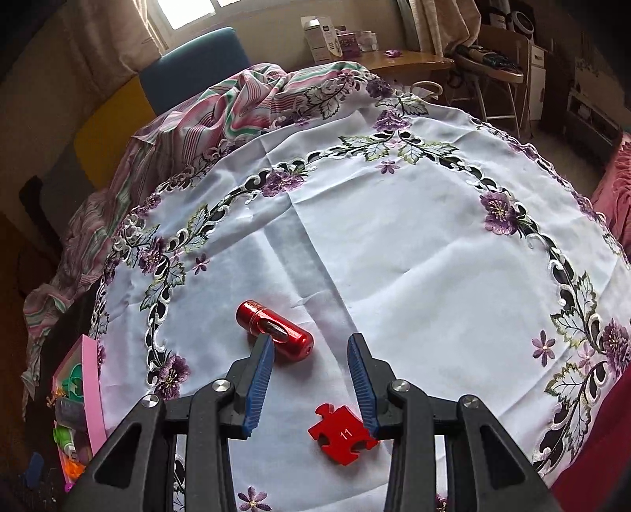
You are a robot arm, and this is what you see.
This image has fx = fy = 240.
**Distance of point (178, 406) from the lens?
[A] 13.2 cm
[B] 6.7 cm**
B

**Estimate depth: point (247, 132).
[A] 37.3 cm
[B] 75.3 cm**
A

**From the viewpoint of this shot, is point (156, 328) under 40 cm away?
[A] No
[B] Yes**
B

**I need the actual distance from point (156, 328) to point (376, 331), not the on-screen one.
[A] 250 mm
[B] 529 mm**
A

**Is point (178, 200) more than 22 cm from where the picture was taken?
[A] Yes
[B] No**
A

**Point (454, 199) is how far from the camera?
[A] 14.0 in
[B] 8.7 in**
B

